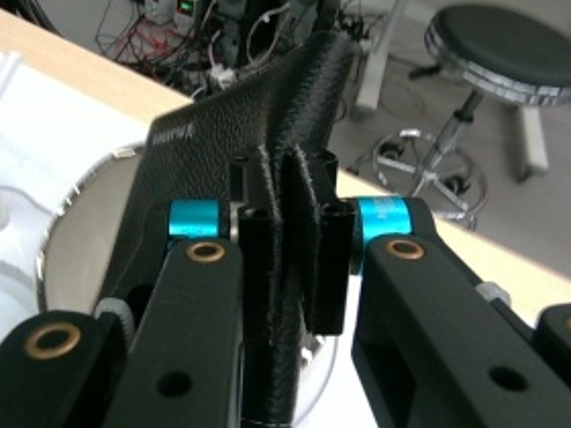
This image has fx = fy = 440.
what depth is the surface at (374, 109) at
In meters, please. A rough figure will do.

~1.5 metres

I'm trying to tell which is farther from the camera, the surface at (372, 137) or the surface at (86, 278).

The surface at (372, 137)

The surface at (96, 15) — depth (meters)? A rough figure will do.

~1.7 metres

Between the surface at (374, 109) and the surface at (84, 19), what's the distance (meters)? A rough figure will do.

~1.1 metres

